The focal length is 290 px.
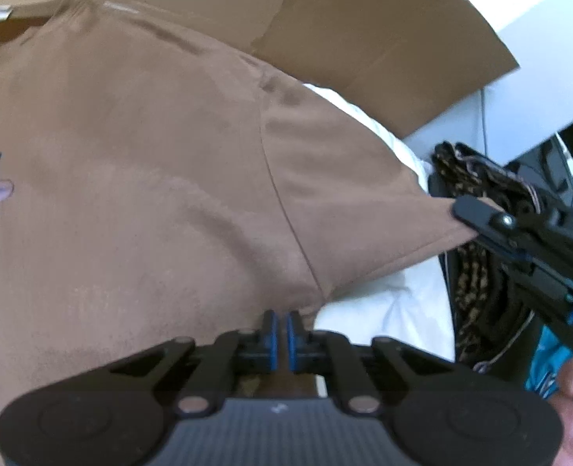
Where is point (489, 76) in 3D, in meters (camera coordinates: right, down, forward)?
(0.229, -0.179, 0.231)

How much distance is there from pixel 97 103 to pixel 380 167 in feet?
0.801

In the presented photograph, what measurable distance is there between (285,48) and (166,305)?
0.291m

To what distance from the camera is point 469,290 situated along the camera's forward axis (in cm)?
23.9

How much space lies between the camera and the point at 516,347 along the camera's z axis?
0.586ft

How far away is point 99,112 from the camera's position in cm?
13.9

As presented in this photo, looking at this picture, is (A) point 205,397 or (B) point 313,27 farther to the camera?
(B) point 313,27

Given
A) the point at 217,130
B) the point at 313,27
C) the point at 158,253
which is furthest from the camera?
the point at 313,27

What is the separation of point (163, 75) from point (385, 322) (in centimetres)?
24.8

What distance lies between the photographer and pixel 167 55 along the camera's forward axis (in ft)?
0.619

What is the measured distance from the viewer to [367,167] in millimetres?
255

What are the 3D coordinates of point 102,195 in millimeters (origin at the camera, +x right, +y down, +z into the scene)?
(-91, -20, 122)

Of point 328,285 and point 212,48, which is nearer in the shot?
point 328,285

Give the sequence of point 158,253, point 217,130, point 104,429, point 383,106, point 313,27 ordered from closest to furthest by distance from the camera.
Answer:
point 104,429
point 158,253
point 217,130
point 313,27
point 383,106

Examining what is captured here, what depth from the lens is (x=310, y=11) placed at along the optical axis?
0.232m

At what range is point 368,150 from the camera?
0.865 feet

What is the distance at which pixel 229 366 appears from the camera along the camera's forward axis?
0.078 metres

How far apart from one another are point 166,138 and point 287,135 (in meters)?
0.097

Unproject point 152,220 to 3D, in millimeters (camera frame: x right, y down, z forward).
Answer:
(-66, -7, 132)

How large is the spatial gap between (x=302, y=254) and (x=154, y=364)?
0.113m

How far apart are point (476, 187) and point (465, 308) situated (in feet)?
0.426

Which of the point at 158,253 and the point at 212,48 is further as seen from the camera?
the point at 212,48

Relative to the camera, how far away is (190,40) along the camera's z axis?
0.204 m
